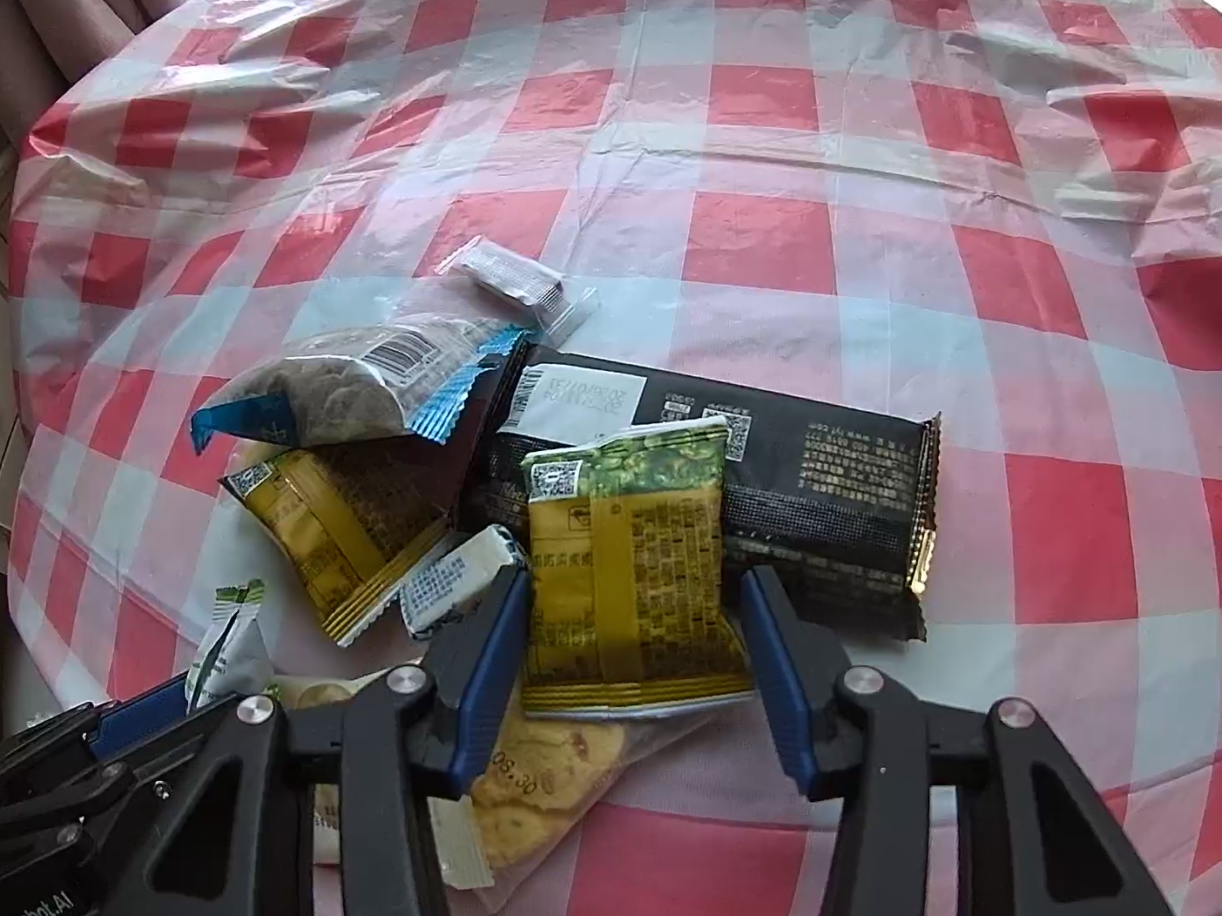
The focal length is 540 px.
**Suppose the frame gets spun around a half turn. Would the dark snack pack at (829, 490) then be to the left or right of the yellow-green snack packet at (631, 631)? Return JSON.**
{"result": "left"}

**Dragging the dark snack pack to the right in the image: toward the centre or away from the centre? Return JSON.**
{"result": "away from the centre"}

